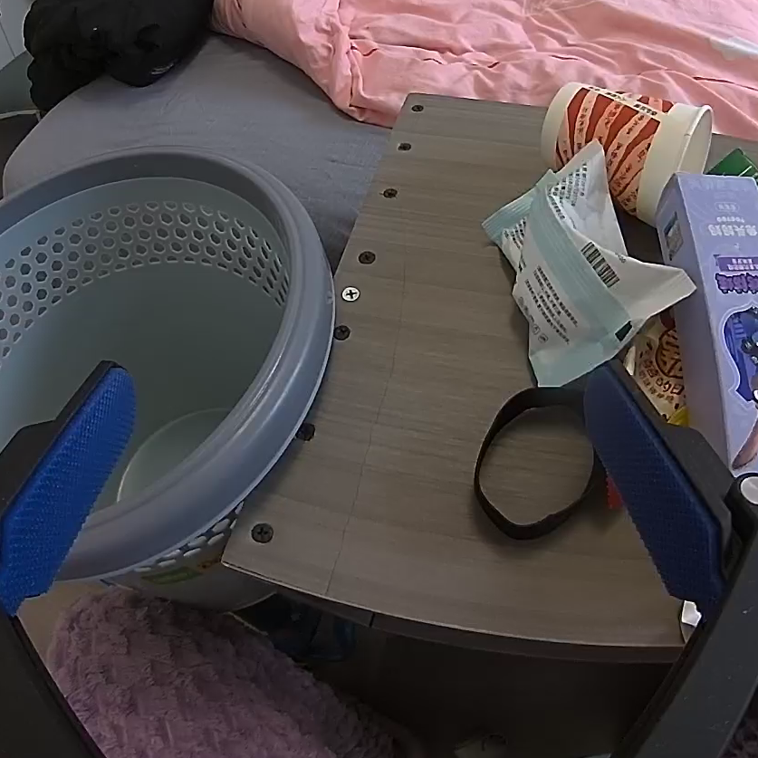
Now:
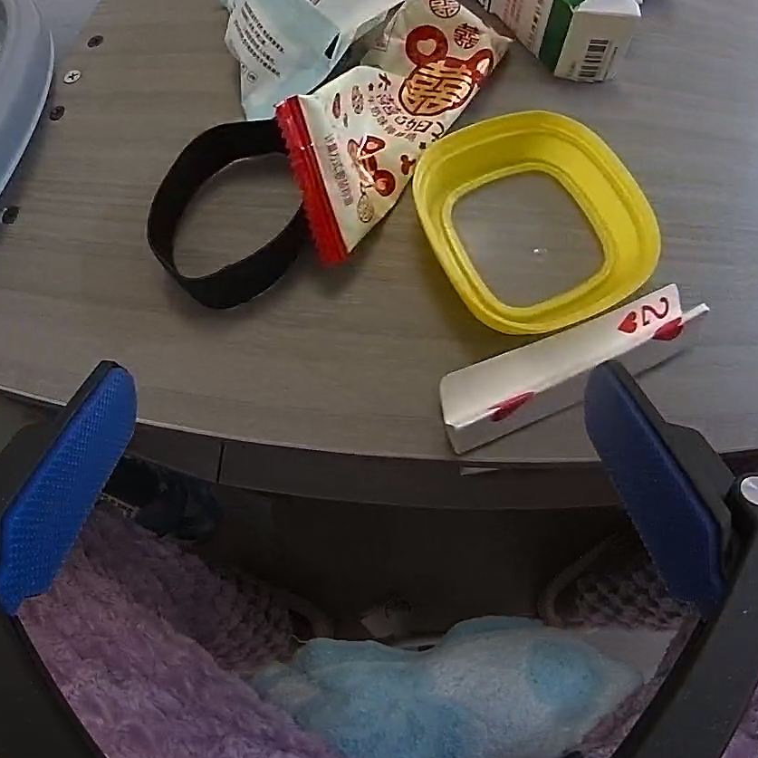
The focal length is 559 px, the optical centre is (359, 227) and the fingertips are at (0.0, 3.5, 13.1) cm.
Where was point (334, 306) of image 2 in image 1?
[604, 538]
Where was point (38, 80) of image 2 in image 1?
[328, 305]
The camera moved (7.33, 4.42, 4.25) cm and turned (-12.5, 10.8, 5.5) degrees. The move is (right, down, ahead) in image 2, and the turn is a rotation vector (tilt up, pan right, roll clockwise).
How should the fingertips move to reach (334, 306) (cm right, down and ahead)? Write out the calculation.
In image 1: (604, 538)
Lens distortion: too large to triangulate
Estimated depth ≈ 16.4 cm
Right of the camera = (x − centre x) × depth / focal length = (334 − 359) × 16.4 / 559 = -0.7 cm
Down from the camera = (y − centre y) × depth / focal length = (306 − 227) × 16.4 / 559 = 2.3 cm
From the fingertips = (right, down, depth) − fingertips = (-0.7, 2.3, 16.4) − (0.0, 3.5, 13.1) = (-0.7, -1.2, 3.3) cm
Would closing now pinch that exact spot? no
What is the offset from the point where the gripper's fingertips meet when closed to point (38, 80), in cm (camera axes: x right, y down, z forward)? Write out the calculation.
In image 1: (328, 305)
Lens distortion: too large to triangulate
Estimated depth ≈ 19.6 cm
Right of the camera ≈ -13.2 cm
Down from the camera ≈ -6.0 cm
From the fingertips = (right, down, depth) − fingertips = (-13.2, -6.0, 19.6) − (0.0, 3.5, 13.1) = (-13.2, -9.5, 6.5) cm
Would closing now pinch that exact spot? no
